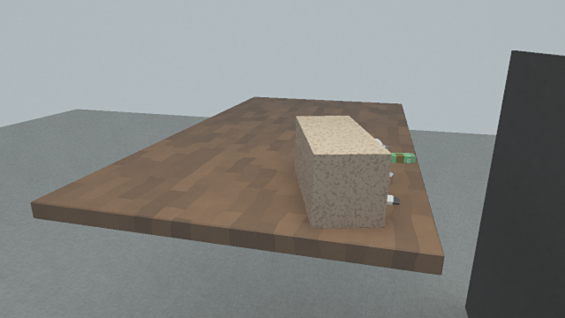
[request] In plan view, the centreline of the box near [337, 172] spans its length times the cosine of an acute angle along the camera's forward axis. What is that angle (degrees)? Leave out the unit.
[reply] 4
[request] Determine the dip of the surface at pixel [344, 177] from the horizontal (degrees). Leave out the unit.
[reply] 90
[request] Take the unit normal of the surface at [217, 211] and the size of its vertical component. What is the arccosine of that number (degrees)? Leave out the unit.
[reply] 0
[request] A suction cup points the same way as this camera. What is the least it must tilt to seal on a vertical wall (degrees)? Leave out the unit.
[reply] 18
